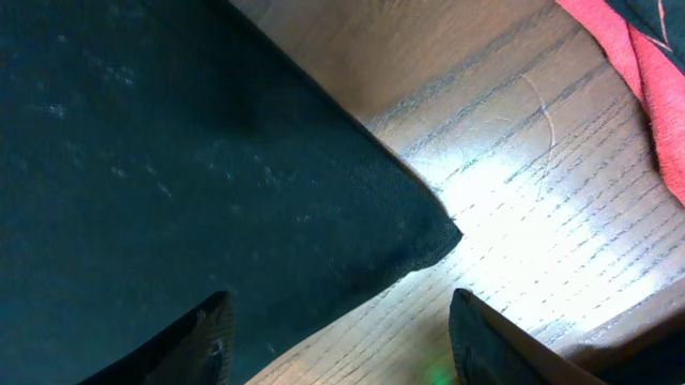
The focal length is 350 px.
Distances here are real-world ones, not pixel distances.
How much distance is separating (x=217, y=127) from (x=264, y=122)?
1.9 centimetres

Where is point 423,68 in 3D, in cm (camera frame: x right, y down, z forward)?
(3.0, -4.3, 12.2)

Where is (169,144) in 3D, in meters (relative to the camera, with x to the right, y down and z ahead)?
(-0.070, -0.019, 0.142)

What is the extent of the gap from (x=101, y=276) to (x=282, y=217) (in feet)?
0.335

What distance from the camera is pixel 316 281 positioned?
16.2 centimetres

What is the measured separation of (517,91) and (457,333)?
0.279 ft

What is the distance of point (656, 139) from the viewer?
12.1 cm

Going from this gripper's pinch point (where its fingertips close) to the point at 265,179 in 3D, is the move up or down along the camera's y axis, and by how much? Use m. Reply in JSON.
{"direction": "up", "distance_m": 0.040}

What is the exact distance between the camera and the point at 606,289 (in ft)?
0.492

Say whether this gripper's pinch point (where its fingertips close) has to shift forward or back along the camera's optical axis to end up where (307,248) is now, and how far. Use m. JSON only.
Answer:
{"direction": "forward", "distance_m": 0.061}

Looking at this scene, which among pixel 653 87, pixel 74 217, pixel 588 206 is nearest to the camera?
pixel 653 87

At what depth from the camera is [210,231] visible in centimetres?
15.6

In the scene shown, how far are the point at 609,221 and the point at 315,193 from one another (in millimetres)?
119

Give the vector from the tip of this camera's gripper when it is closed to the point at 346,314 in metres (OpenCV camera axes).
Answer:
(0.004, 0.025, 0.074)

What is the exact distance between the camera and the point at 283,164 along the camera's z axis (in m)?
0.141

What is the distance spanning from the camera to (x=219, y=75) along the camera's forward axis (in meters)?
0.129

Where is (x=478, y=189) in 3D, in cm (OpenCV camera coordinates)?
(5.6, 0.0, 13.8)

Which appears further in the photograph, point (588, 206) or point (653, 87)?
point (588, 206)

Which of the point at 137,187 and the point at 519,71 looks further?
the point at 137,187

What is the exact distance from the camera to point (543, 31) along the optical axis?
0.114 m

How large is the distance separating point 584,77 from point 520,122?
0.080ft

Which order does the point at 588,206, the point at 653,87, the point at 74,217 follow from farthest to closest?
the point at 74,217 → the point at 588,206 → the point at 653,87

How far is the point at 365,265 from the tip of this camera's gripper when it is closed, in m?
0.062

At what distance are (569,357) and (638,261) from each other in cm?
5.8

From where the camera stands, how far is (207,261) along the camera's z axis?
163 millimetres

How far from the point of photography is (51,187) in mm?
155

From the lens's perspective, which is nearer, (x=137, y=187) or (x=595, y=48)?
(x=595, y=48)
